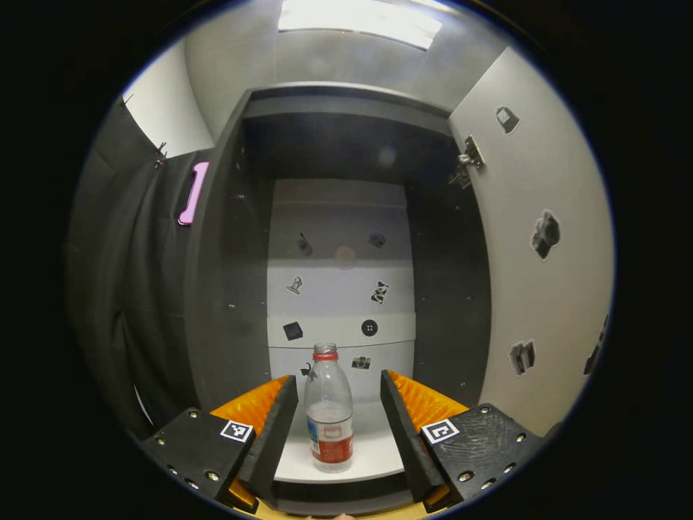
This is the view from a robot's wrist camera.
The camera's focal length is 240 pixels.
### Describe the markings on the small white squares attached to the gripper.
Each white square carries a black, blocky pattern like a printed fiducial marker.

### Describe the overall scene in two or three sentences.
A wide, circular fisheye view looks into a tall, dark-sided compartment with a pale back covered in small dark pictures of objects. A clear bottle with a red and white label stands on a pale surface near the bottom, with a black and orange gripper in front of it. Dark fabric hangs on the left, a pale panel with more pictures is on the right, and a bright light shines overhead.

### Checking: how far is the pink handle at column 193, row 193 from my camera right now?
76.1 cm.

### From this vantage point, how far off is pixel column 398, row 96?
30.2 cm or so.

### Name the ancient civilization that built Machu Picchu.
The Inca

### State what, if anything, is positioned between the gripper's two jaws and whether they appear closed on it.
A clear bottle stands between the open jaws, which don't appear to be closed on it.

